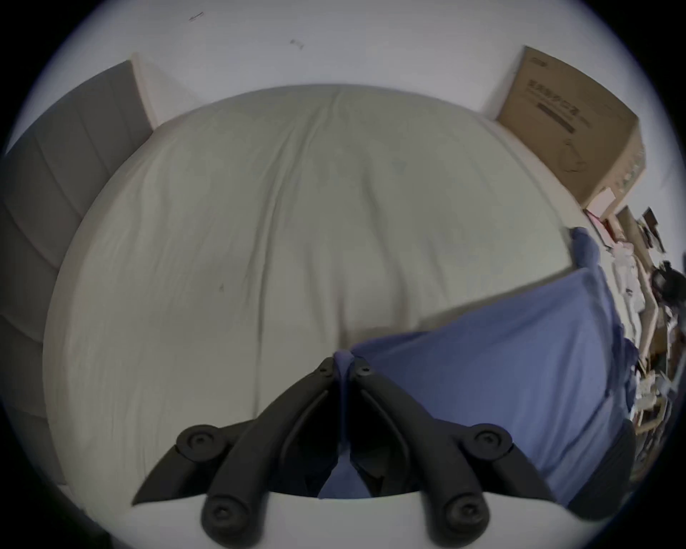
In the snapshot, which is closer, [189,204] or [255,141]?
[189,204]

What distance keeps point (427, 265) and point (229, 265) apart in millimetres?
157

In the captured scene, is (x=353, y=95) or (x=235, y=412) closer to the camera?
(x=235, y=412)

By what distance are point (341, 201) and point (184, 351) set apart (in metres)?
0.180

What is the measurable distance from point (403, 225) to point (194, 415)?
22.2 centimetres

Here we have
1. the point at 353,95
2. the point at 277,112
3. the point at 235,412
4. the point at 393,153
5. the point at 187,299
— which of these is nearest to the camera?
the point at 235,412

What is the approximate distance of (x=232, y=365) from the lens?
0.111m

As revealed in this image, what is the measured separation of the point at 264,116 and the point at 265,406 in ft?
1.498

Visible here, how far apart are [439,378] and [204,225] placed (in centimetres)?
23.1

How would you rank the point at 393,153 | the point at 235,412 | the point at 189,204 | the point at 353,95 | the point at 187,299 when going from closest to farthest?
the point at 235,412
the point at 187,299
the point at 189,204
the point at 393,153
the point at 353,95

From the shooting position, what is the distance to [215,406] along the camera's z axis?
0.315 feet

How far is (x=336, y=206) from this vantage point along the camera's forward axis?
0.583 feet

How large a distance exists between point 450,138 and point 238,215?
398mm

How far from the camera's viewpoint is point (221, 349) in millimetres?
114

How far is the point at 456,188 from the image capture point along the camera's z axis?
8.35 inches

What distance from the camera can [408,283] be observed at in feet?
0.479

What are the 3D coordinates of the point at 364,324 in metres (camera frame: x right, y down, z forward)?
(0.014, 0.032, 0.130)

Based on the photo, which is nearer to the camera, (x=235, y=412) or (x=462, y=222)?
(x=235, y=412)

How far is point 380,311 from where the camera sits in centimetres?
13.5

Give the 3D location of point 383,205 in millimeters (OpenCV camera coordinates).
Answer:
(38, -66, 182)

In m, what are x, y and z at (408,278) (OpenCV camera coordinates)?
(0.049, 0.002, 0.148)

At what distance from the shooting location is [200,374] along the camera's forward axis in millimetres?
104

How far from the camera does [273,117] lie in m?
0.298
